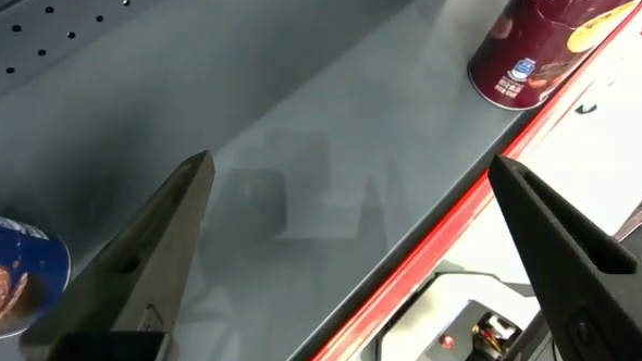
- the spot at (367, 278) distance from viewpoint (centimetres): 22.5
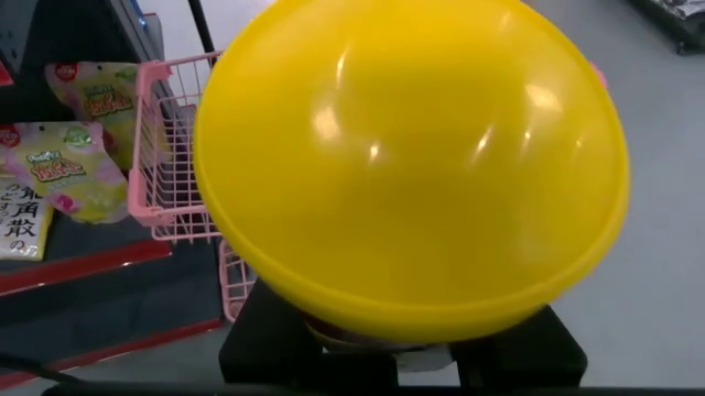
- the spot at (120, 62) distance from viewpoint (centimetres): 65.8
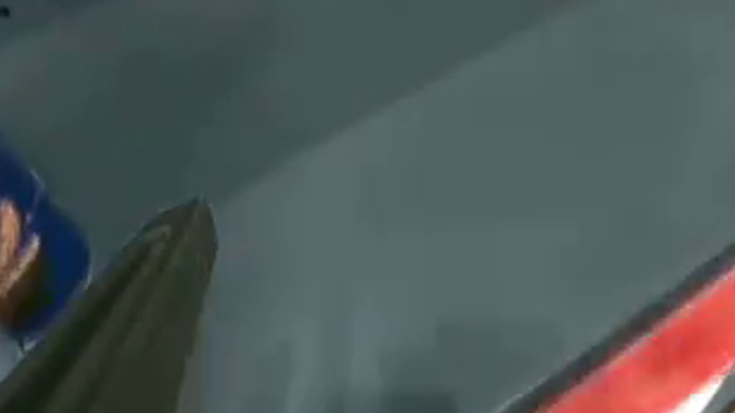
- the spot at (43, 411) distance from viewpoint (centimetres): 8.5
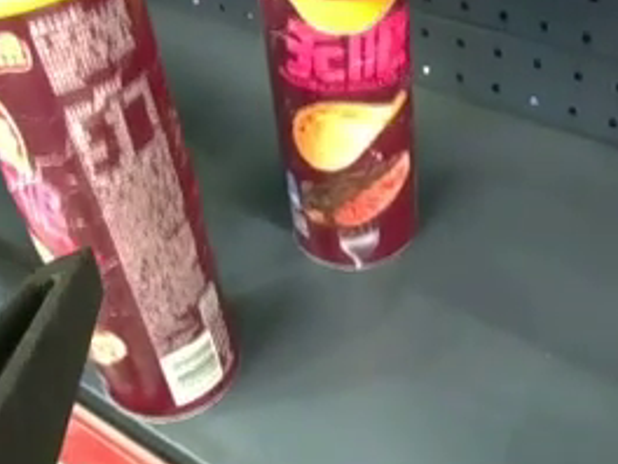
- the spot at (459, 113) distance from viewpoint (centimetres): 47.3
